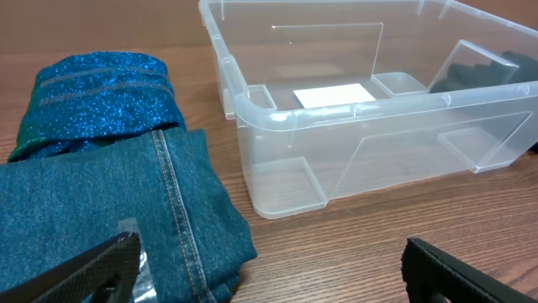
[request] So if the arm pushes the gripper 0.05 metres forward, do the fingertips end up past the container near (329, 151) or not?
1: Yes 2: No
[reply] 2: No
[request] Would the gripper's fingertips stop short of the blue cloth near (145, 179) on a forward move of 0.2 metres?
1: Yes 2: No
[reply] 2: No
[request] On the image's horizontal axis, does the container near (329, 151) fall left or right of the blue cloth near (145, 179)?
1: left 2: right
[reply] 2: right
